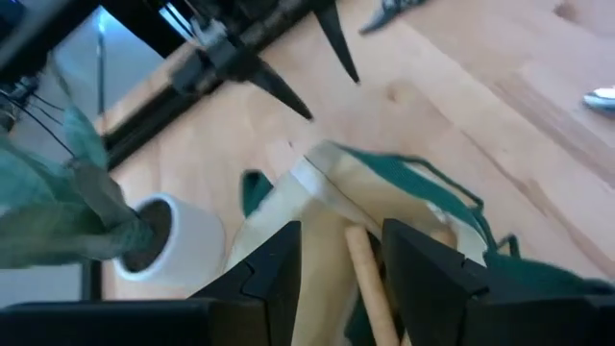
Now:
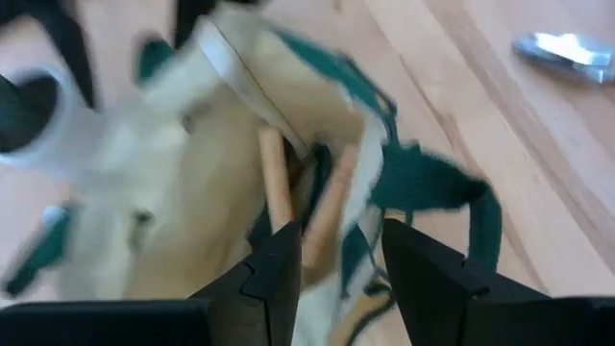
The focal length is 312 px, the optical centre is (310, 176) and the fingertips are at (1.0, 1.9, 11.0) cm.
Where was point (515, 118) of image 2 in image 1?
[610, 174]
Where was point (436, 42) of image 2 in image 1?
[497, 112]
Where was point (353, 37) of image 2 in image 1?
[411, 120]
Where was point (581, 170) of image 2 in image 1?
out of view
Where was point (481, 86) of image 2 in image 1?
[560, 148]
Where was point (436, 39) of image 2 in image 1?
[496, 109]
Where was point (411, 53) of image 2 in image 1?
[474, 126]
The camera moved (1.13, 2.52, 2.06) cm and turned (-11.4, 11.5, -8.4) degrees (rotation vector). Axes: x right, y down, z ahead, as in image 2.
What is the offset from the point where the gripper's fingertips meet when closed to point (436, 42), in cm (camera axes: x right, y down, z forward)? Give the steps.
In image 1: (497, 112)
Lens distortion: small
With the camera's turn undone = (497, 112) rotated by (11.4, -11.5, 8.4) degrees = (438, 77)
Shift in y = 77 - 42 = 35 px
Pixels from centre = 77 - 176 = -99 px
Depth = (focal length · move down - pixels from centre · move ahead) / shift = (312 · 2.52 - (-99) · 2.06) / 35 = (786.24 - (-203.94)) / 35 = 990.18 / 35 = 28.3 cm
Right of the camera ≈ 11.6 cm
Down from the camera ≈ -12.2 cm
From the fingertips = (right, down, depth) - fingertips = (11.6, -12.2, 28.3) - (1.0, 1.9, 11.0) = (10.6, -14.1, 17.3) cm
Would closing now pinch that exact spot? no
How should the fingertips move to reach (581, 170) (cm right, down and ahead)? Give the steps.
In image 1: out of view, so can't triangulate
Depth ≈ 22.8 cm
Right of the camera ≈ 20.2 cm
Down from the camera ≈ -0.4 cm
From the fingertips = (right, down, depth) - fingertips = (20.2, -0.4, 22.8) - (1.0, 1.9, 11.0) = (19.2, -2.3, 11.8) cm
Would closing now pinch that exact spot? no
